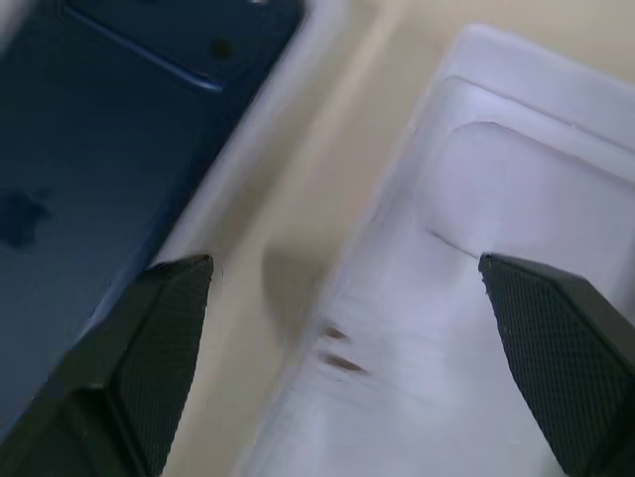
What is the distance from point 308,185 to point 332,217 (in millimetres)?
12

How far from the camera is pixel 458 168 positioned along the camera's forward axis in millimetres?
118

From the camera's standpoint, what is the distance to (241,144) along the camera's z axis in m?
0.12

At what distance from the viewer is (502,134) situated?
117mm

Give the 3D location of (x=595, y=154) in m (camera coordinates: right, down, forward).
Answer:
(0.081, -0.024, 0.111)

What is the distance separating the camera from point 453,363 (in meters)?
0.11

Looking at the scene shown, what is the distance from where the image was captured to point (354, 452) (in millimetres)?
111

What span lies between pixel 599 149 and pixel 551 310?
0.218 feet

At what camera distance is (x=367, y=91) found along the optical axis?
12.2 cm

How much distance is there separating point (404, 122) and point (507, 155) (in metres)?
0.03

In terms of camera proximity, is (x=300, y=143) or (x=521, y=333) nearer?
(x=521, y=333)

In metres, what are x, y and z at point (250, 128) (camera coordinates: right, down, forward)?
(-0.019, -0.033, 0.119)

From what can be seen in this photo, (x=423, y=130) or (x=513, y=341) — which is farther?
(x=423, y=130)

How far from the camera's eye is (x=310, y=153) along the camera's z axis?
121mm

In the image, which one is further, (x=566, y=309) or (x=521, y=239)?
(x=521, y=239)

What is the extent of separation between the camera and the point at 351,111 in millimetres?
121

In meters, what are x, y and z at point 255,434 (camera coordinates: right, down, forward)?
(-0.016, 0.057, 0.112)

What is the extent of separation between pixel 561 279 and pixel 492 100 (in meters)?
0.07

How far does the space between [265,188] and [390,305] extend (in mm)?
51

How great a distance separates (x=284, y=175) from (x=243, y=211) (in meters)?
0.02

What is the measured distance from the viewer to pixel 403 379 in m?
0.11
